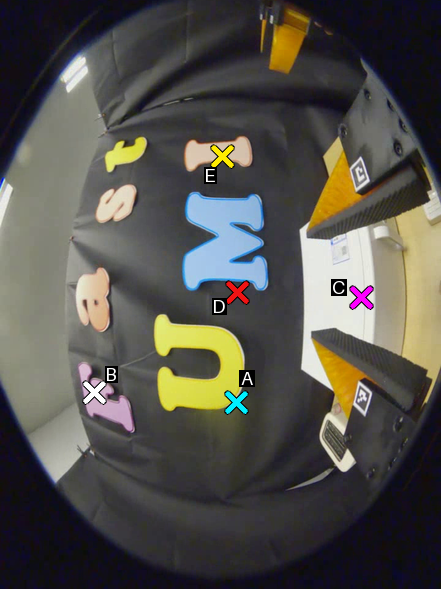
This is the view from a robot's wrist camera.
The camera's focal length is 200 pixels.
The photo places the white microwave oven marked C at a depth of 10.4 inches.
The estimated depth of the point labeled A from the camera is 22.9 inches.
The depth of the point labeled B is 25.6 inches.
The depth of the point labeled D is 24.7 inches.
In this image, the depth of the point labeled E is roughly 25.4 inches.
